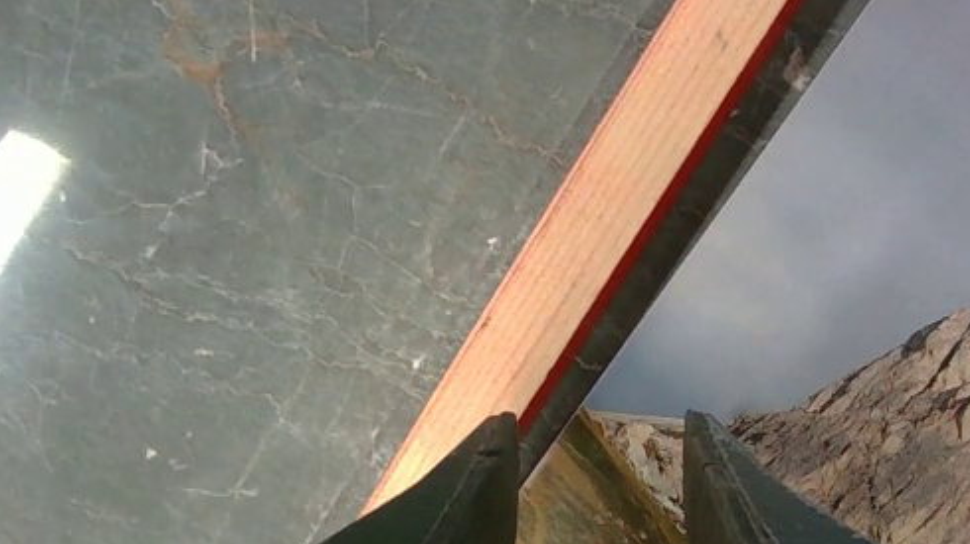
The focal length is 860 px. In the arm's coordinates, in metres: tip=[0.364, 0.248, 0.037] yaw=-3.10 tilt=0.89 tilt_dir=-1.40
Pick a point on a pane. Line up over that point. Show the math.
Pane: pixel (309, 44)
Spot straight below the gripper: (614, 420)
Error right in the image ≈ -0.067 m
Error up in the image ≈ 0.080 m
Image right, in the arm's axes = (cos(yaw), sin(yaw)) = (cos(-3.10), sin(-3.10)) = (-0.999, -0.042)
Image up, in the arm's axes = (-sin(yaw), cos(yaw)) = (0.042, -0.999)
Move = error right × image right + error up × image up = -0.067 × (-0.999, -0.042) + 0.080 × (0.042, -0.999) = (0.070, -0.077) m
Target = tip + move = (0.364, 0.248) + (0.070, -0.077) = (0.434, 0.171) m
Length of the move = √(0.070² + (-0.077)²) = 0.104 m
Lined up before the move (within 0.02 m)? 0.104 ≥ 0.02, so no
